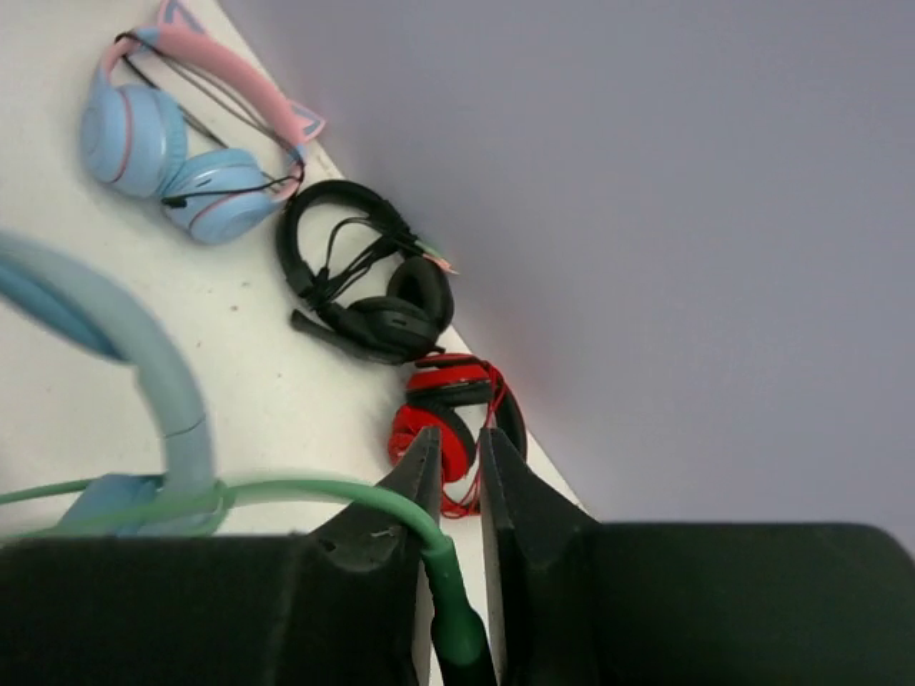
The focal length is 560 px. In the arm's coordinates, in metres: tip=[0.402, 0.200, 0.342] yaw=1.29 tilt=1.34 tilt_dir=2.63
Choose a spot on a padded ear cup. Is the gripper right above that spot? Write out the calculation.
Padded ear cup: pixel (418, 282)
Going straight down, the gripper lands at: (113, 530)
Error right in the image ≈ 0.214 m
Error up in the image ≈ 0.252 m
Image right, in the arm's axes = (cos(yaw), sin(yaw)) = (cos(1.29), sin(1.29)) = (0.277, 0.961)
Image up, in the arm's axes = (-sin(yaw), cos(yaw)) = (-0.961, 0.277)
Move = error right × image right + error up × image up = 0.214 × (0.277, 0.961) + 0.252 × (-0.961, 0.277) = (-0.183, 0.275) m
Goal = tip + move = (0.402, 0.200) + (-0.183, 0.275) = (0.219, 0.475) m
Length of the move = √((-0.183)² + 0.275²) = 0.330 m
Lined up (within 0.02 m)? 0.330 ≥ 0.02, so no
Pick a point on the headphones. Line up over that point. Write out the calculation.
Headphones: pixel (395, 327)
Going straight down, the gripper lands at: (113, 530)
Error right in the image ≈ 0.181 m
Error up in the image ≈ 0.188 m
Image right, in the arm's axes = (cos(yaw), sin(yaw)) = (cos(1.29), sin(1.29)) = (0.277, 0.961)
Image up, in the arm's axes = (-sin(yaw), cos(yaw)) = (-0.961, 0.277)
Move = error right × image right + error up × image up = 0.181 × (0.277, 0.961) + 0.188 × (-0.961, 0.277) = (-0.131, 0.226) m
Goal = tip + move = (0.402, 0.200) + (-0.131, 0.226) = (0.271, 0.426) m
Length of the move = √((-0.131)² + 0.226²) = 0.261 m
Lined up before moving (within 0.02 m)? 0.261 ≥ 0.02, so no
